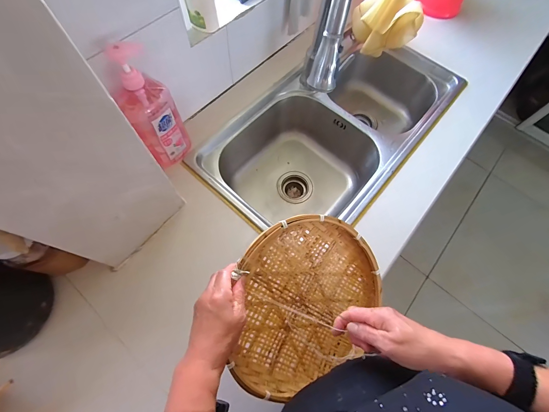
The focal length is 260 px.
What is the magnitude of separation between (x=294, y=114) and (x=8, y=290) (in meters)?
0.732

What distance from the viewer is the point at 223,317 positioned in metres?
0.332

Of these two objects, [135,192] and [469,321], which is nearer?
[135,192]

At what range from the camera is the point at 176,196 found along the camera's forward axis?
0.559 meters

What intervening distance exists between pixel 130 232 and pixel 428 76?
0.933 m

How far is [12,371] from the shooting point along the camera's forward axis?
0.451 metres

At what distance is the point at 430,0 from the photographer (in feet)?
3.036

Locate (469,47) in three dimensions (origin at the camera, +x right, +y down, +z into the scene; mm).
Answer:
(716, -581, 970)

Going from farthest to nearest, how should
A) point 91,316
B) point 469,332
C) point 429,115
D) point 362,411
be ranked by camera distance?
point 469,332, point 429,115, point 91,316, point 362,411

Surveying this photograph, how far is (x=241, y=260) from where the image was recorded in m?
0.381

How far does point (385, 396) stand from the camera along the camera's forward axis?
10.45 inches

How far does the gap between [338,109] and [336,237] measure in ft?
1.421

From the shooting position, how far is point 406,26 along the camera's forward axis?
0.719 m

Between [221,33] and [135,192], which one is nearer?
[135,192]

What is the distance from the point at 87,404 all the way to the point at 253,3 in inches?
35.95

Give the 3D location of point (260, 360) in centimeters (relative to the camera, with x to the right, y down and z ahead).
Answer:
(-2.2, 25.0, 42.7)

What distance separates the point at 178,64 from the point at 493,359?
71.4 cm

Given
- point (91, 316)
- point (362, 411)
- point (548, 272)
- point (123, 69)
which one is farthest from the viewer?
point (548, 272)

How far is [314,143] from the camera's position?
857 millimetres

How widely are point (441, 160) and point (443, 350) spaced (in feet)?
1.917

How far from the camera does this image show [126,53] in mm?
419

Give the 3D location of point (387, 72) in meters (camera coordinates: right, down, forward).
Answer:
(0.359, -0.424, 0.839)

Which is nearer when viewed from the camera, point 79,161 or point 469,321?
point 79,161
